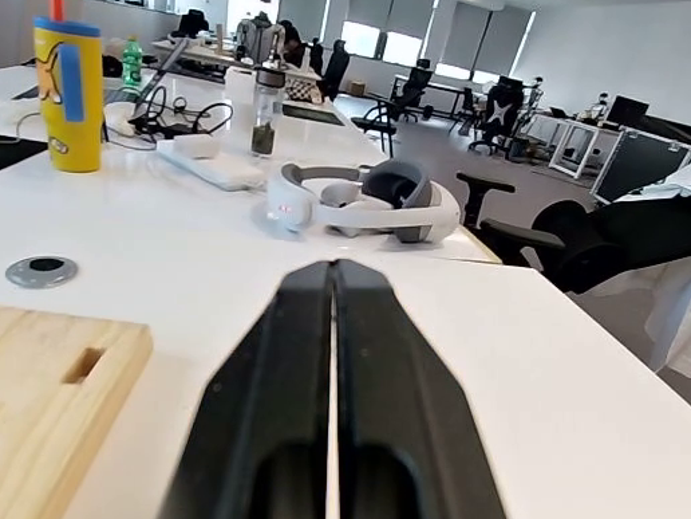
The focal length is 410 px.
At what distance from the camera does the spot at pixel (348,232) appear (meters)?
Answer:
0.611m
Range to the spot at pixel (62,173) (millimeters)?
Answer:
601mm
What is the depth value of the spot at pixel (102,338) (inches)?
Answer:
10.6in
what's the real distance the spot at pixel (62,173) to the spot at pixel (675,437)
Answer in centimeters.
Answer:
81.2cm
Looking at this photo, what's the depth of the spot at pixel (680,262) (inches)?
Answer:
49.9in
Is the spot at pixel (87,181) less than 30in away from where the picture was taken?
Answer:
yes
